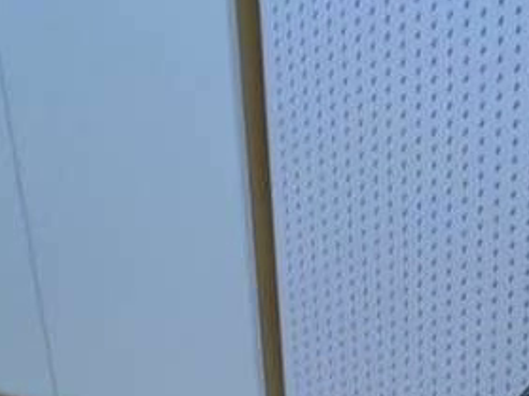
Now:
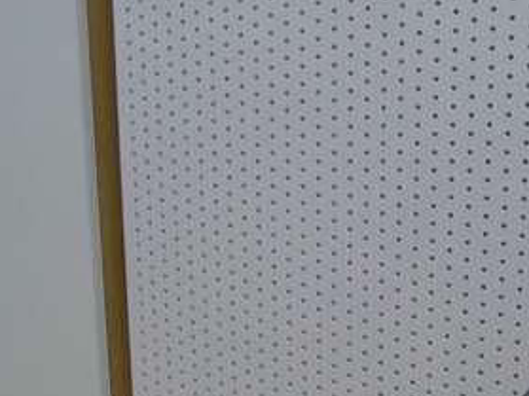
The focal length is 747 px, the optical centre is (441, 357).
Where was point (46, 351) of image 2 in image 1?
[195, 220]
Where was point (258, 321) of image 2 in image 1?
[404, 184]
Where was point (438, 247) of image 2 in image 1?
out of view
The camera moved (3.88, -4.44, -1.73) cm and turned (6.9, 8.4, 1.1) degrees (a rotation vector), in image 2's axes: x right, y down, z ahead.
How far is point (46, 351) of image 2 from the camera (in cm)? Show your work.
In image 1: (195, 220)
Lens distortion: small
With the camera's turn undone = (195, 220) rotated by (-6.9, -8.4, -1.1) degrees = (69, 312)
Shift in y = 312 - 351 = -39 px
Pixels from centre = 312 - 357 = -45 px
Depth = (focal length * move down - pixels from centre * move ahead) / shift = (747 * (-4.44) - (-45) * (-1.73)) / (-39) = (-3316.68 - 77.85) / (-39) = -3394.53 / (-39) = 87.0 cm
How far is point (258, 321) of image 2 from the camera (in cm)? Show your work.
In image 1: (404, 184)
Lens distortion: small
With the camera's turn undone = (404, 184) rotated by (-6.9, -8.4, -1.1) degrees = (292, 276)
Shift in y = 276 - 321 = -45 px
Pixels from centre = 276 - 357 = -81 px
Depth = (focal length * move down - pixels from centre * move ahead) / shift = (747 * (-4.44) - (-81) * (-1.73)) / (-45) = (-3316.68 - 140.13) / (-45) = -3456.81 / (-45) = 76.8 cm
